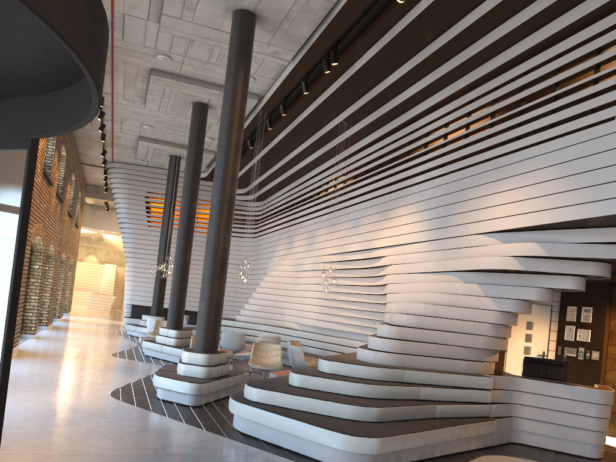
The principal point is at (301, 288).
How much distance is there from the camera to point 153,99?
40.9ft

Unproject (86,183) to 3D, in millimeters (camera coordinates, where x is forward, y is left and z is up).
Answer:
(24905, 10120, 4912)

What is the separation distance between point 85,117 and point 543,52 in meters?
6.22

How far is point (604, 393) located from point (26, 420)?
701 cm

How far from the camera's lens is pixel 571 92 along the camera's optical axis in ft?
21.1

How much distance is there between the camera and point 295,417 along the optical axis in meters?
5.71

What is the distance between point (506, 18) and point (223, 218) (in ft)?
15.5

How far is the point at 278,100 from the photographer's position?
11.5m

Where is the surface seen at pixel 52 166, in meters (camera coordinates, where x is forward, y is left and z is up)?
(13.08, 6.16, 3.01)

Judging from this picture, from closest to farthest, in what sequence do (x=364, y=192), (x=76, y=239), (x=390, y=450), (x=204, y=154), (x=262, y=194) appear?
(x=390, y=450)
(x=364, y=192)
(x=204, y=154)
(x=262, y=194)
(x=76, y=239)

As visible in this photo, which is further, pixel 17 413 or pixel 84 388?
pixel 84 388

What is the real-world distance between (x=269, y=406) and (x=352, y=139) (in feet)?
25.0

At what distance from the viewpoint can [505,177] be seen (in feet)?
23.7

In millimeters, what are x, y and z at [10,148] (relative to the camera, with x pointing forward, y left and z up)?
(3469, 1905, 916)

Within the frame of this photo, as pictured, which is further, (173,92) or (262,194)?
(262,194)

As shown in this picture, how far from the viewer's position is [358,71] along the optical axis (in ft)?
30.5

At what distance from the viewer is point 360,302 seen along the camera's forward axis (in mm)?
12707

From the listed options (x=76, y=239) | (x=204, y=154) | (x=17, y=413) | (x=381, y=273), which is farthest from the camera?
(x=76, y=239)

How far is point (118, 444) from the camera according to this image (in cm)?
527

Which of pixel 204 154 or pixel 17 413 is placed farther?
pixel 204 154

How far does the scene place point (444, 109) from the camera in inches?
351

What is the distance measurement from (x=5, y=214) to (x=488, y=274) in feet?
20.1

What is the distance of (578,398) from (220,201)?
5.71 meters
